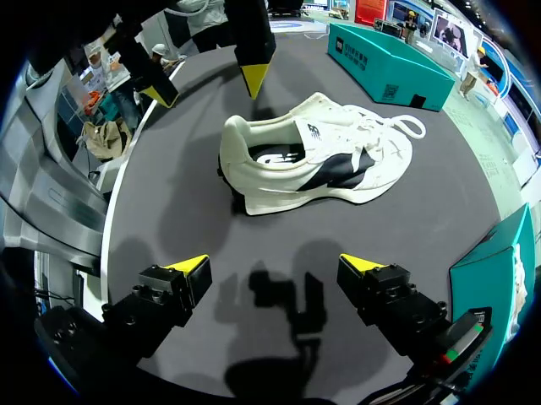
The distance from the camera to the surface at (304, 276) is 20.2 cm.
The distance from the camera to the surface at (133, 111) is 78.5 cm.
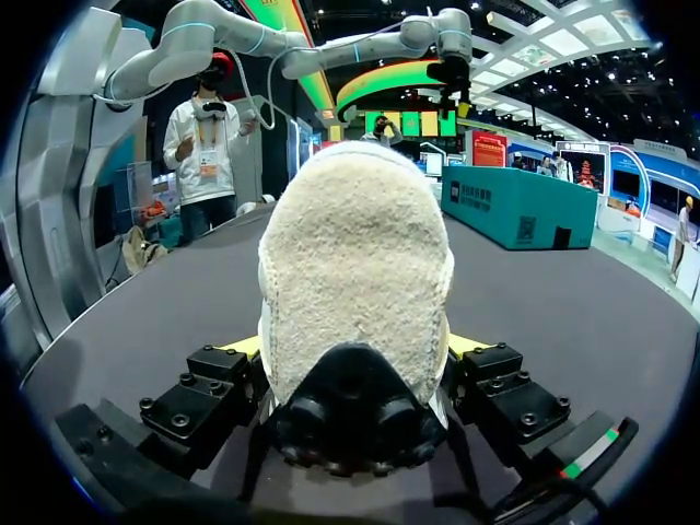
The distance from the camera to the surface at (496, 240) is 37.6 cm.
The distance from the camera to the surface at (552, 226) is 31.7 cm.
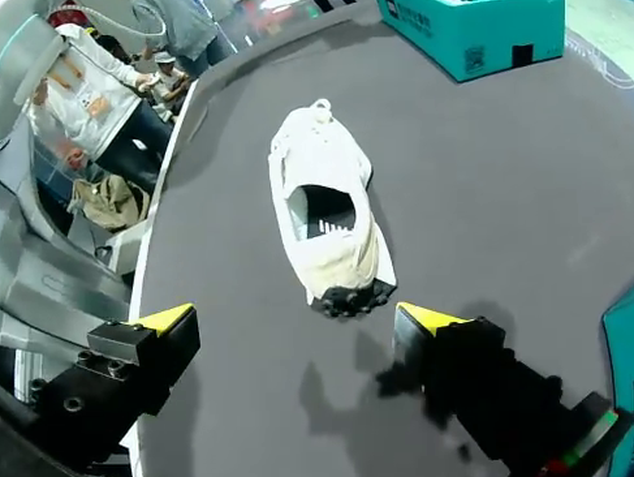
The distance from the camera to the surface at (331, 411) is 23.5 cm.
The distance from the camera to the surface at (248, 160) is 45.1 cm.
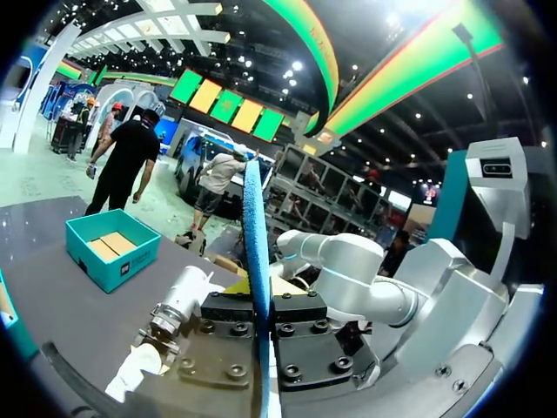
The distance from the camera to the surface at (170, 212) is 330.5 cm.
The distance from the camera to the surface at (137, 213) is 250.3 cm.
